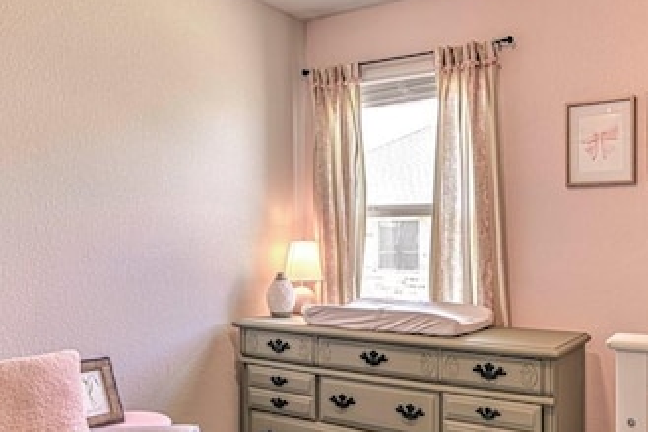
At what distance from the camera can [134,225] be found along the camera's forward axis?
8.94 ft

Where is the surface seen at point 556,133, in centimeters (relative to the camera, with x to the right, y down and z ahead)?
(110, -39, 253)

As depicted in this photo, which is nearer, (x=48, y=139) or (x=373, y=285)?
(x=48, y=139)

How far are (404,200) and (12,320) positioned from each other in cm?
182

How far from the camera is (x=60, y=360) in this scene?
6.15ft

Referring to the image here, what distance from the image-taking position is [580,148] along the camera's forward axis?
244 centimetres

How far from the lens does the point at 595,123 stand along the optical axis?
2.40 m

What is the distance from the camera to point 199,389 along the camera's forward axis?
9.60 ft

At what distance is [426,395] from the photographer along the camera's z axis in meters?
2.31

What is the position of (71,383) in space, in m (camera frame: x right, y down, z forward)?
(-0.74, 0.52, 1.85)

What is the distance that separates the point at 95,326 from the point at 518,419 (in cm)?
179

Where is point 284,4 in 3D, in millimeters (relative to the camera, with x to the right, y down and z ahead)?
(-177, -1148, 3333)

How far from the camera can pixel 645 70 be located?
90.1 inches

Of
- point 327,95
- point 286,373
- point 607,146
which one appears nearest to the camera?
point 607,146

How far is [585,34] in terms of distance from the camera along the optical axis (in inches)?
97.0

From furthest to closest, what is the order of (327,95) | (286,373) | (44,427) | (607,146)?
(327,95)
(286,373)
(607,146)
(44,427)

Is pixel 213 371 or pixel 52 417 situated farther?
pixel 213 371

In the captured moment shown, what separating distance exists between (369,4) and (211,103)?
1011mm

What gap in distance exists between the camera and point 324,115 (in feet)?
10.9

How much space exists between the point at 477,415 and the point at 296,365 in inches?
38.4

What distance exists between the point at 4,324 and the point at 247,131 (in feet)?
4.79

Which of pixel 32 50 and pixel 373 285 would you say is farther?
pixel 373 285

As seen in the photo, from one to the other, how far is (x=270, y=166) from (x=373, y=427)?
5.19ft
